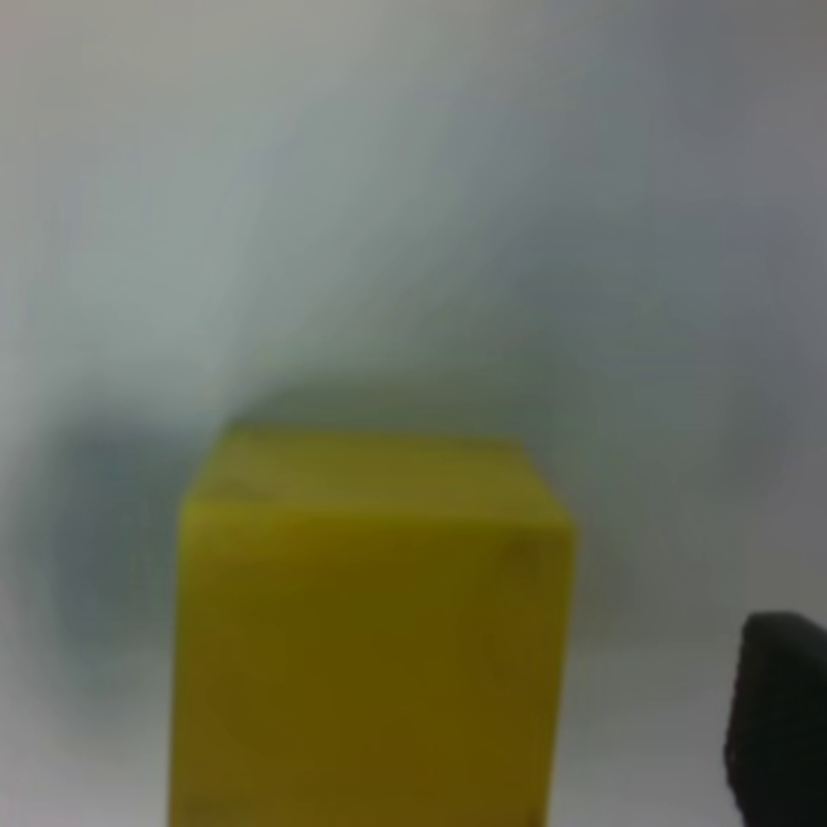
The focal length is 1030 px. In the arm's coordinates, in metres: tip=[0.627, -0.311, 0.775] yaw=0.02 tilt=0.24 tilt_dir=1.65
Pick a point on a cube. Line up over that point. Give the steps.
Cube: at (371, 629)
Spot straight below the gripper: (339, 686)
Offset right in the picture ≈ 0.003 m
Offset up in the picture ≈ 0.010 m
Picture right, in the arm's axes = (cos(yaw), sin(yaw)) = (cos(0.02), sin(0.02)) = (1.000, 0.020)
Picture up, in the arm's axes = (-sin(yaw), cos(yaw)) = (-0.020, 1.000)
Move = offset right × picture right + offset up × picture up = 0.003 × (1.000, 0.020) + 0.010 × (-0.020, 1.000) = (0.003, 0.010) m
Target = tip + move = (0.627, -0.311) + (0.003, 0.010) = (0.630, -0.301) m
Distance to move = √(0.003² + 0.010²) = 0.010 m
Lined up before the move (within 0.02 m)? 0.010 < 0.02, so yes
